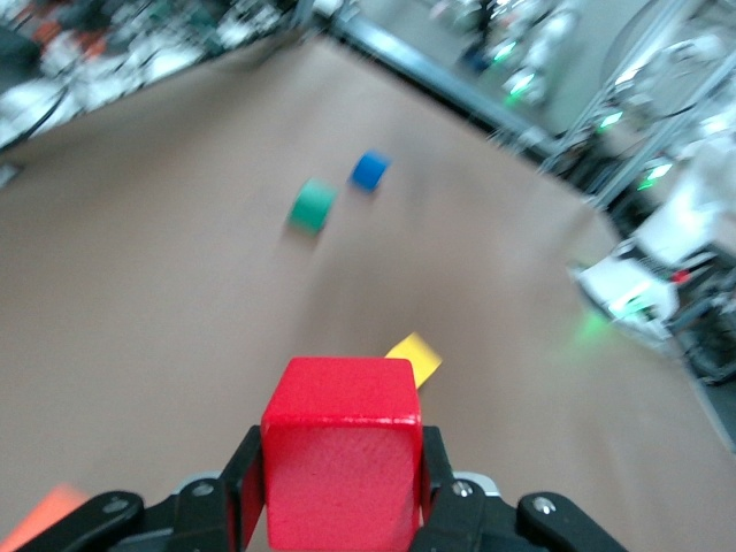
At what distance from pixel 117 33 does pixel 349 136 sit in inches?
18.80

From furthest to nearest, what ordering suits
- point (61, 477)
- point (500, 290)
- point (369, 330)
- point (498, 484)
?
point (500, 290) → point (369, 330) → point (498, 484) → point (61, 477)

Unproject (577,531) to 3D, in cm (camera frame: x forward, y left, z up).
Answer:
(9.7, -4.5, -5.5)

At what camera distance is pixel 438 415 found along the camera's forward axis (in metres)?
0.54

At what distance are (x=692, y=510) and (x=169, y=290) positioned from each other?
0.77 m

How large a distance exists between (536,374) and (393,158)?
1.980 ft

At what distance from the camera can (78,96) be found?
63.8cm

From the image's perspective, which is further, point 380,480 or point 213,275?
point 213,275

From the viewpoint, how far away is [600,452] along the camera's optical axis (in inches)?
24.92

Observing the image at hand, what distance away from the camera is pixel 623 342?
93.0 cm

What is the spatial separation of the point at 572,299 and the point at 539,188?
0.64 metres

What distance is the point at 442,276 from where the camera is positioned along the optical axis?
773 mm

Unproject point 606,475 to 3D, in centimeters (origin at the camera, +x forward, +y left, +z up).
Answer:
(60.4, -32.1, -26.6)

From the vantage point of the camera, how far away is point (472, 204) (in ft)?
3.56

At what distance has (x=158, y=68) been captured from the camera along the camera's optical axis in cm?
81.4

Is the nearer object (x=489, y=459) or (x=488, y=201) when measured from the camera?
(x=489, y=459)

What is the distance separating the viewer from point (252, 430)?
0.503 feet

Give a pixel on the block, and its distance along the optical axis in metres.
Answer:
(340, 454), 0.137 metres
